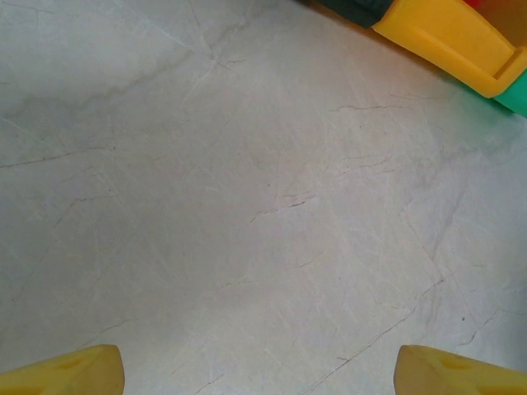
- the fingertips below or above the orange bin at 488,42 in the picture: below
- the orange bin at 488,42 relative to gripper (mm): right 126, up 75, forward 155
